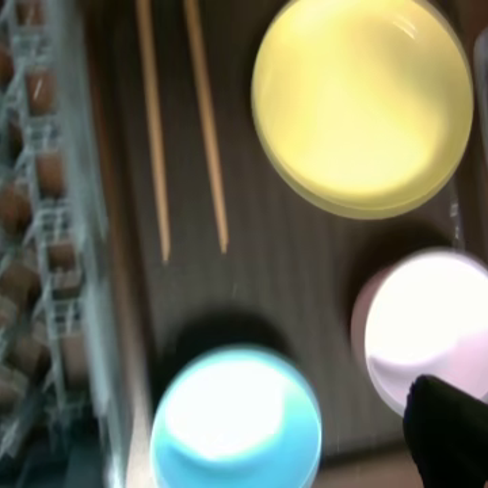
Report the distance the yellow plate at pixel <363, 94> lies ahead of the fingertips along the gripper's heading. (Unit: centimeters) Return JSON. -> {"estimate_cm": 30.5}
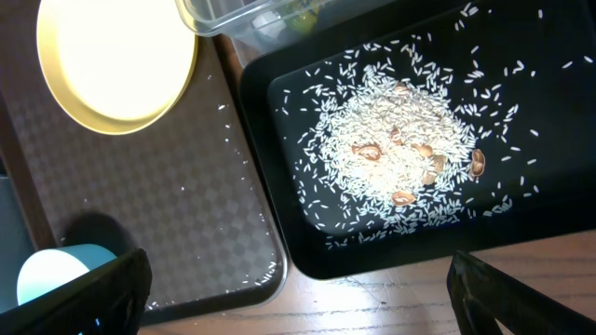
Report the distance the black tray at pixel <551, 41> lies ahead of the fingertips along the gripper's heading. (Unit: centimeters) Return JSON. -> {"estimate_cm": 16.6}
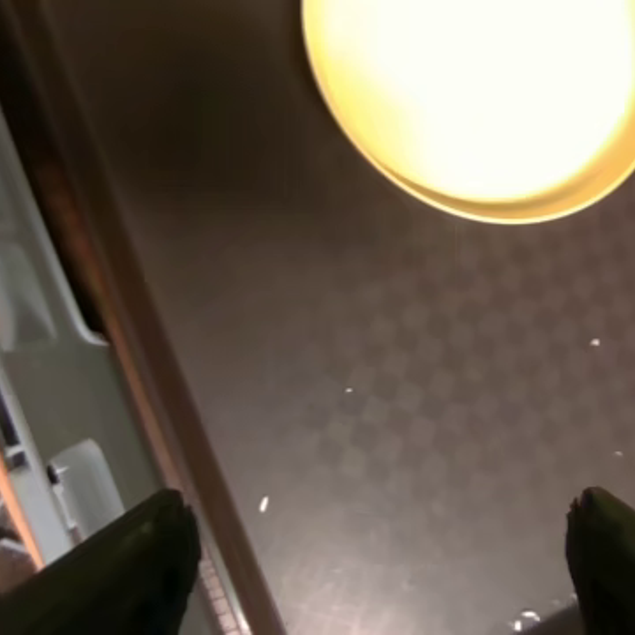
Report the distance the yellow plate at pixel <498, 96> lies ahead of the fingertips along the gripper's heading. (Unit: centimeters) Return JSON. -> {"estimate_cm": 23.4}
